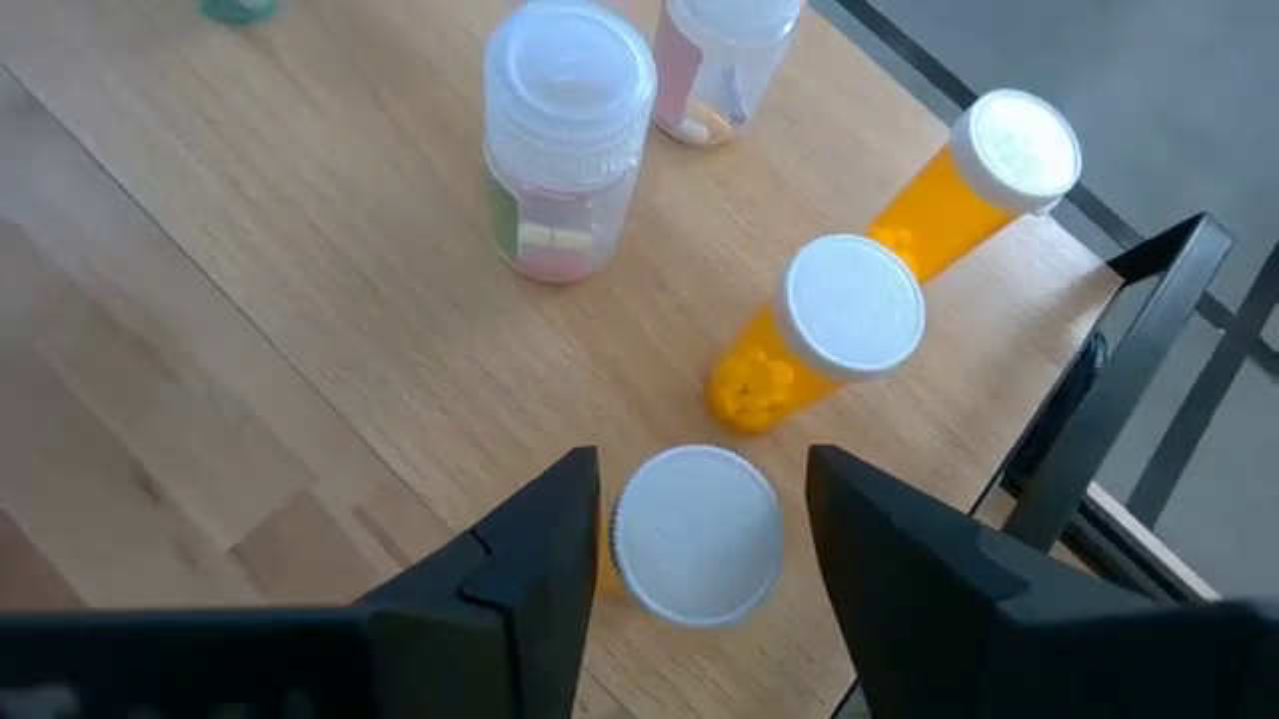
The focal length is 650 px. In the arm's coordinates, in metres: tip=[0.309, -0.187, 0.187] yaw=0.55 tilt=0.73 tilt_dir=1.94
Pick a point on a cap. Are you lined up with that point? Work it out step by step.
Cap: at (1014, 142)
Where the gripper would land, going straight down: (662, 510)
Offset right in the image ~ 0.063 m
Offset up in the image ~ 0.069 m
Image right, in the arm's axes = (cos(yaw), sin(yaw)) = (cos(0.55), sin(0.55)) = (0.853, 0.523)
Image up, in the arm's axes = (-sin(yaw), cos(yaw)) = (-0.523, 0.853)
Move = offset right * image right + offset up * image up = 0.063 * (0.853, 0.523) + 0.069 * (-0.523, 0.853) = (0.018, 0.092) m
New position = tip + move = (0.309, -0.187) + (0.018, 0.092) = (0.327, -0.095) m
Distance to move = sqrt(0.018**2 + 0.092**2) = 0.094 m
Lined up (within 0.02 m)? 0.094 >= 0.02, so no
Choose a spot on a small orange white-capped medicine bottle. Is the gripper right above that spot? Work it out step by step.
Small orange white-capped medicine bottle: at (836, 330)
Where the gripper would land, going straight down: (662, 510)
Offset right in the image ~ 0.019 m
Offset up in the image ~ 0.023 m
Image right, in the arm's axes = (cos(yaw), sin(yaw)) = (cos(0.55), sin(0.55)) = (0.853, 0.523)
Image up, in the arm's axes = (-sin(yaw), cos(yaw)) = (-0.523, 0.853)
Move = offset right * image right + offset up * image up = 0.019 * (0.853, 0.523) + 0.023 * (-0.523, 0.853) = (0.004, 0.030) m
New position = tip + move = (0.309, -0.187) + (0.004, 0.030) = (0.313, -0.157) m
Distance to move = sqrt(0.004**2 + 0.030**2) = 0.030 m
Lined up (within 0.02 m)? 0.030 >= 0.02, so no
